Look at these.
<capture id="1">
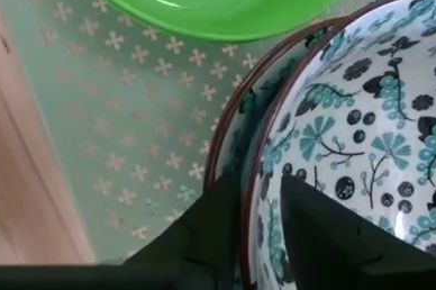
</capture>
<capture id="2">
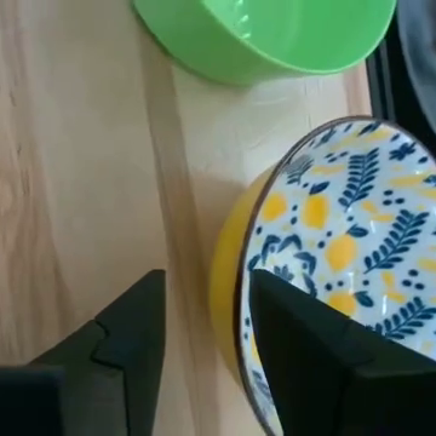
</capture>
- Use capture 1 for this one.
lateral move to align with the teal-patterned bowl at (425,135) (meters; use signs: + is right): 0.071
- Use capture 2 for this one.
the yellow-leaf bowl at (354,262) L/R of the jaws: right
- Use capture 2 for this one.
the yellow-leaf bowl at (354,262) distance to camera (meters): 0.170
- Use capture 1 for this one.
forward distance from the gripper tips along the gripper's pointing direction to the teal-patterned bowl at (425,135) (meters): 0.042
